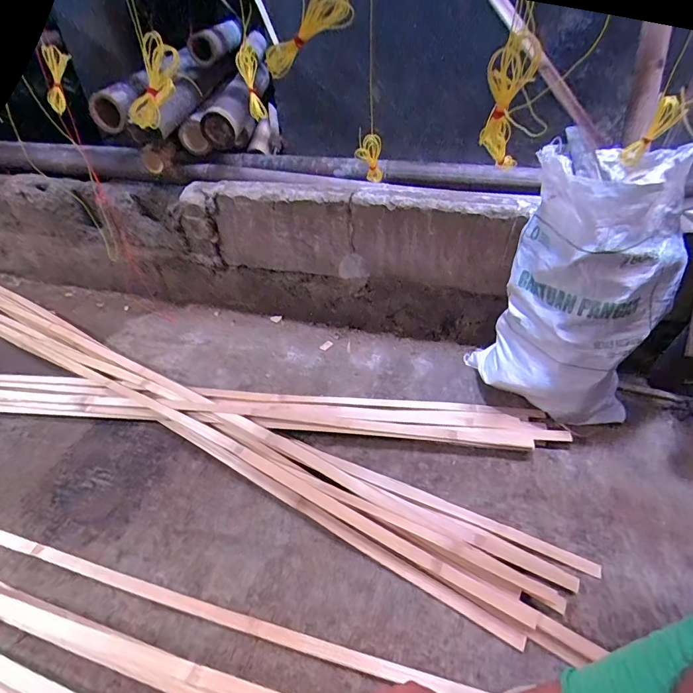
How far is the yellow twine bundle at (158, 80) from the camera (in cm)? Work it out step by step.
Endpoints: (156, 31), (139, 128)
True span: about 11.3 cm
Span in pixels = sqrt((156 - 139)^2 + (128 - 31)^2) = 98 px
Focal length: about 420 px
Depth = focal length * true span / span in pixels = 420 * 11.3 / 98 = 48.4 cm
